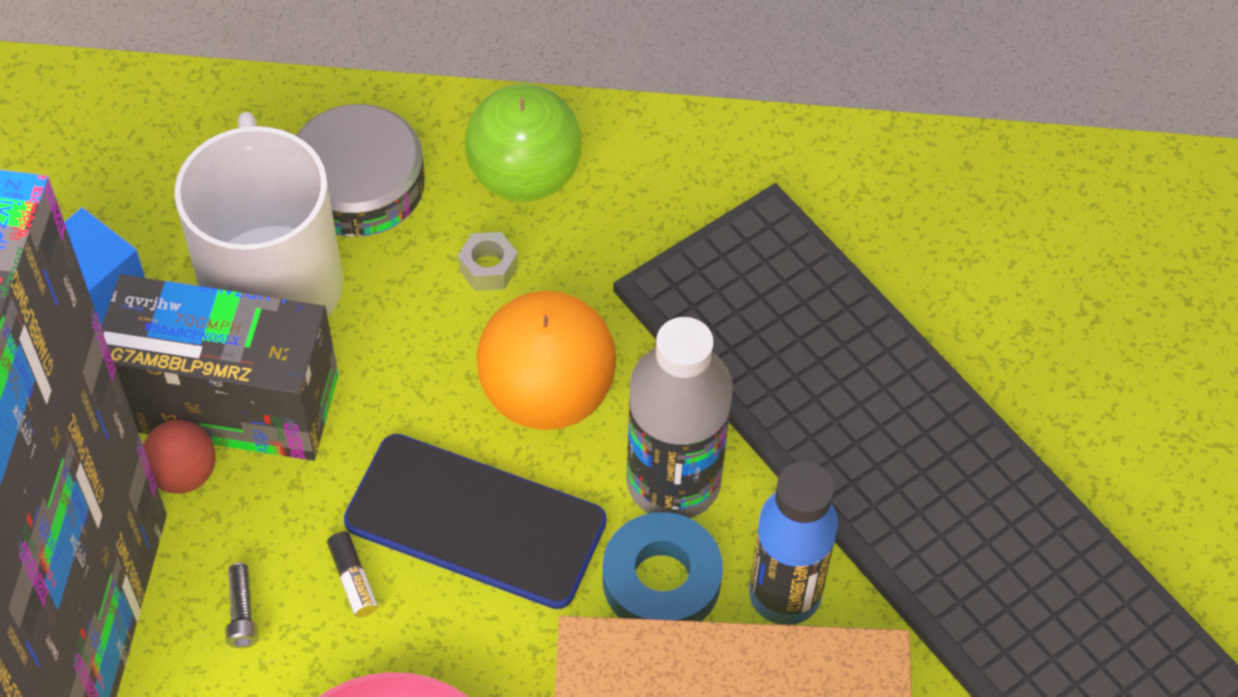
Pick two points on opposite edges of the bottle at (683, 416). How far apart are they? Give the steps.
True span ≈ 5.5 cm
Endpoints: (629, 411), (728, 421)
Span in pixels = √((728 − 629)² + (421 − 411)²) = 100 px
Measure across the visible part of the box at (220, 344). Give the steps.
True span ≈ 8.6 cm
Endpoints: (207, 432), (229, 290)
Span in pixels = √((229 − 207)² + (432 − 290)²) = 144 px
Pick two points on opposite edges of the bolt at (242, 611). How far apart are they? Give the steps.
True span ≈ 4.9 cm
Endpoints: (242, 562), (242, 648)
Span in pixels = 648 − 562 = 86 px
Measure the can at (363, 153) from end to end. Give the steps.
True span ≈ 8.6 cm
Endpoints: (344, 106), (394, 226)
Span in pixels = √((394 − 344)² + (226 − 106)²) = 130 px
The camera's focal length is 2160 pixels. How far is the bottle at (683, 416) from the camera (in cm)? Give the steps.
Distance from the camera = focal length × true span ÷ span in pixels = 2160 × 5.5 ÷ 100 = 118.8 cm
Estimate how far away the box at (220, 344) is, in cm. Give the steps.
Distance from the camera = focal length × true span ÷ span in pixels = 2160 × 8.6 ÷ 144 = 129.0 cm
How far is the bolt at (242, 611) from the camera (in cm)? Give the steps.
Distance from the camera = focal length × true span ÷ span in pixels = 2160 × 4.9 ÷ 86 = 123.1 cm
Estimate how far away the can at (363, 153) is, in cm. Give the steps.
Distance from the camera = focal length × true span ÷ span in pixels = 2160 × 8.6 ÷ 130 = 142.9 cm
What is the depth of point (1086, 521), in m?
1.260
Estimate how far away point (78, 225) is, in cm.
130.5
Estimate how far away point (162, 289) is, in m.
1.254
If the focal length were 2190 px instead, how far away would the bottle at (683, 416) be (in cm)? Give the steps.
Distance from the camera = focal length × true span ÷ span in pixels = 2190 × 5.5 ÷ 100 = 120.5 cm
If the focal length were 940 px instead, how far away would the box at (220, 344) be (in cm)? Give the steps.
Distance from the camera = focal length × true span ÷ span in pixels = 940 × 8.6 ÷ 144 = 56.1 cm
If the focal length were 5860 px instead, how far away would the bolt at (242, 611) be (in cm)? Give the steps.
Distance from the camera = focal length × true span ÷ span in pixels = 5860 × 4.9 ÷ 86 = 333.9 cm
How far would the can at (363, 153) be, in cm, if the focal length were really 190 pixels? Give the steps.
Distance from the camera = focal length × true span ÷ span in pixels = 190 × 8.6 ÷ 130 = 12.6 cm
